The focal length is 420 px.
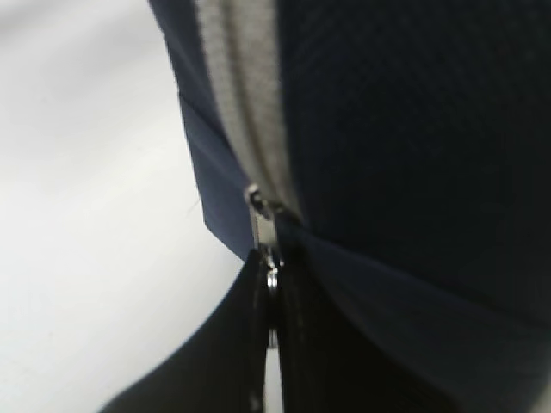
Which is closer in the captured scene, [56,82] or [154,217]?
[154,217]

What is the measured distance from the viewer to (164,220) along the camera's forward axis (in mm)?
211

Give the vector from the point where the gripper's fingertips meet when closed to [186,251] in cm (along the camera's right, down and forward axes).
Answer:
(-4.1, 0.3, 7.7)

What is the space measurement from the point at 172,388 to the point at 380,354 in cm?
3.4

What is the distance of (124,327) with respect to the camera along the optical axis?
17.8cm

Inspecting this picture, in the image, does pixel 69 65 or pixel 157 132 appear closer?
pixel 157 132

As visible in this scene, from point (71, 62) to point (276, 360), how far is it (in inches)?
10.62

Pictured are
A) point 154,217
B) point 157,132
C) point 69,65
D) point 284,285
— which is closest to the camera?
point 284,285

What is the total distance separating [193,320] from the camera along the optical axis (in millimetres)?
176

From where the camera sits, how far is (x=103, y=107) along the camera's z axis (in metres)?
0.28

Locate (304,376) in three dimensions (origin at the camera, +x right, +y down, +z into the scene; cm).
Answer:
(0.4, 2.8, 6.4)

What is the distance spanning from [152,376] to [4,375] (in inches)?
5.75

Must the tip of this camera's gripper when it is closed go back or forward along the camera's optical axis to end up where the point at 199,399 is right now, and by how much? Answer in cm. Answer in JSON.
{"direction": "back", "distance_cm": 6.4}

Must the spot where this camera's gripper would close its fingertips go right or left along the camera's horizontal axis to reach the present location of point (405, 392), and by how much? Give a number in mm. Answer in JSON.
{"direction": "right", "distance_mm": 19}

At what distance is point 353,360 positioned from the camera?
68 mm

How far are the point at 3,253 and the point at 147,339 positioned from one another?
0.09 m

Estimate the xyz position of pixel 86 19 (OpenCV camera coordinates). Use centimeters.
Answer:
(-15.9, -14.3, 35.6)

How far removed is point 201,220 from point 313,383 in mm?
154

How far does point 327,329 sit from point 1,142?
10.38 inches

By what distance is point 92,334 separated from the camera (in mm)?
177

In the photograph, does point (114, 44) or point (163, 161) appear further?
point (114, 44)

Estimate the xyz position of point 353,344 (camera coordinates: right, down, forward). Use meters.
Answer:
(0.013, 0.027, 0.074)

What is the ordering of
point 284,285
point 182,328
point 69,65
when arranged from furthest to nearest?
point 69,65 → point 182,328 → point 284,285

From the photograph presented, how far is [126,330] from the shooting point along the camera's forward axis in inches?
6.96

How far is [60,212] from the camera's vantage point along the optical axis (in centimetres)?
22.2

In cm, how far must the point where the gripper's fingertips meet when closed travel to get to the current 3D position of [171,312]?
7.7

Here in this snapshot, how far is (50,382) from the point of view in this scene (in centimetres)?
16.6
